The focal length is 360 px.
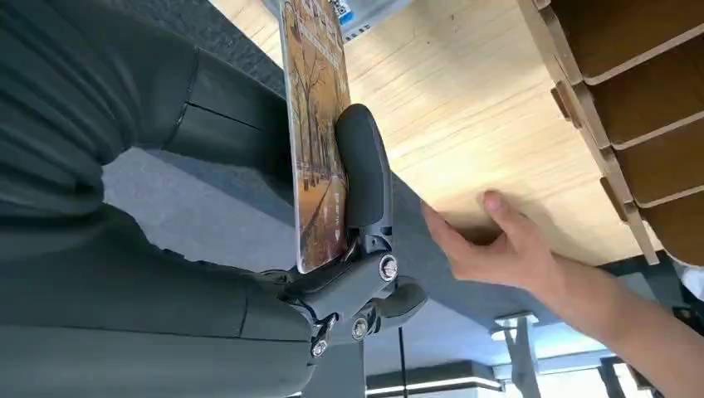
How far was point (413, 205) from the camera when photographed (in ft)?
5.677

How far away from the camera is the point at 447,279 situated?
2.473m

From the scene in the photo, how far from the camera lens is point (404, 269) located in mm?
2330

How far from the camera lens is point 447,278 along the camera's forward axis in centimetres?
245.4
